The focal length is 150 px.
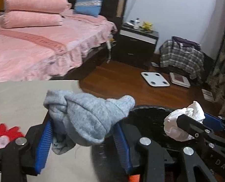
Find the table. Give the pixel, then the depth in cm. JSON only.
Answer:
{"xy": [8, 95], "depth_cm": 39.2}

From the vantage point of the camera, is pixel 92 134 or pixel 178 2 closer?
pixel 92 134

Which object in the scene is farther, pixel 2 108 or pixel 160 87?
pixel 160 87

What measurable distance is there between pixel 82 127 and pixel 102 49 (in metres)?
1.600

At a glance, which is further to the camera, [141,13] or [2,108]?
[141,13]

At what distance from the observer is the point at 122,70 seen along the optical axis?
5.875 ft

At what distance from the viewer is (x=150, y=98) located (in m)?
1.439

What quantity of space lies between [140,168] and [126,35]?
6.035 feet

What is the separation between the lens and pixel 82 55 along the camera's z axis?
124.0 centimetres

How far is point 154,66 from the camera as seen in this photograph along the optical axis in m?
2.073

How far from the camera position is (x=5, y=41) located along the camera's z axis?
0.831 m

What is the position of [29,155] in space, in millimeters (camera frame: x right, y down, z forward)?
(-40, 34, 63)

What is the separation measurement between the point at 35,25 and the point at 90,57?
60.8 cm

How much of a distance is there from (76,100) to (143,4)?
214.5 centimetres

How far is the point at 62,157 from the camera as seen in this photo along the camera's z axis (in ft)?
0.951

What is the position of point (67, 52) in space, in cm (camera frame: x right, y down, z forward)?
(-31.3, -27.2, 100.3)

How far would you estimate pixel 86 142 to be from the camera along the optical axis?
0.314ft

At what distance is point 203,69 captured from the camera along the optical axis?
5.833 ft
